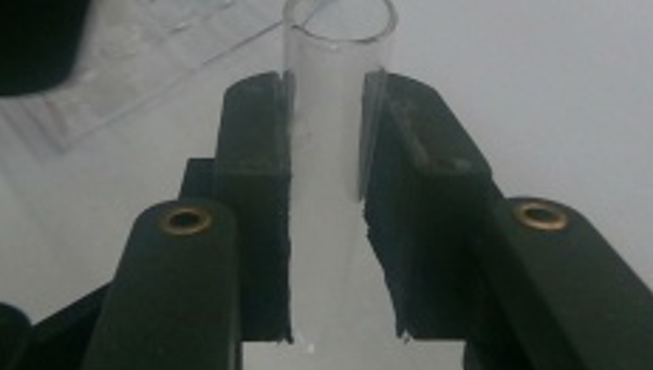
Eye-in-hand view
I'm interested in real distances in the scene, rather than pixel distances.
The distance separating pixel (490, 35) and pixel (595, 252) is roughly 24.0 centimetres.
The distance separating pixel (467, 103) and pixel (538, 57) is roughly 4.8 centimetres.
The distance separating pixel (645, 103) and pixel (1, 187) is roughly 26.6 centimetres.
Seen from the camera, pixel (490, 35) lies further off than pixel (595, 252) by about 22.2 centimetres.
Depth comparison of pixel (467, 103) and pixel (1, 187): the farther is pixel (467, 103).
